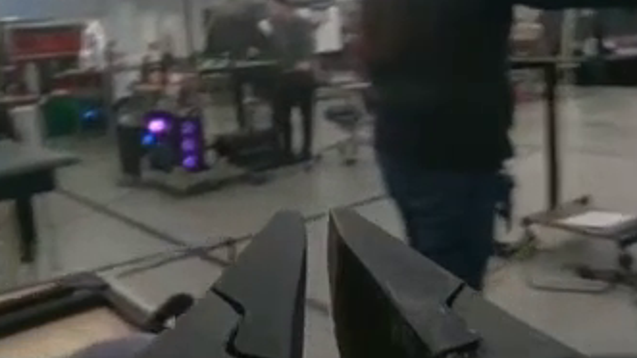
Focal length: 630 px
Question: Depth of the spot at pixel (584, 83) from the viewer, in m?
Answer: About 2.923 meters.

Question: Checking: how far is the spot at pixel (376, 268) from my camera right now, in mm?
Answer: About 85 millimeters.

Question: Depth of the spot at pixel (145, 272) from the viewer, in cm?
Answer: About 321.2 centimeters.

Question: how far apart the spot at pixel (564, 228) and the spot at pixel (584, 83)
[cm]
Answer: About 70.9 centimeters.

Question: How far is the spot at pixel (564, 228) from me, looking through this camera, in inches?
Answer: About 124.8 inches.

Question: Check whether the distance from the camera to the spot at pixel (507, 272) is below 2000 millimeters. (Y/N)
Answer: N.

